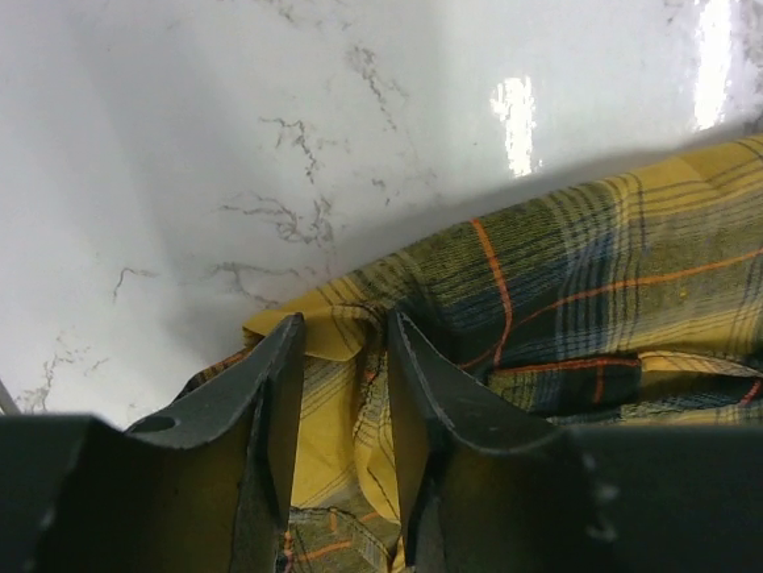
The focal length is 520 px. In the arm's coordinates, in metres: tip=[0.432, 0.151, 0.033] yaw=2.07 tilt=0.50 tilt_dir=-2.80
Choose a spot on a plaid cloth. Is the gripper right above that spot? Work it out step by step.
Plaid cloth: at (600, 302)
Going straight down, the gripper lands at: (343, 320)
Offset right in the image ≈ 0.085 m
Offset up in the image ≈ -0.003 m
Image right, in the arm's axes = (cos(yaw), sin(yaw)) = (cos(2.07), sin(2.07)) = (-0.479, 0.878)
Image up, in the arm's axes = (-sin(yaw), cos(yaw)) = (-0.878, -0.479)
Move = offset right × image right + offset up × image up = 0.085 × (-0.479, 0.878) + (-0.003) × (-0.878, -0.479) = (-0.038, 0.076) m
Goal = tip + move = (0.432, 0.151) + (-0.038, 0.076) = (0.394, 0.227) m
Length of the move = √((-0.038)² + 0.076²) = 0.085 m
Lined up (within 0.02 m)? 0.085 ≥ 0.02, so no
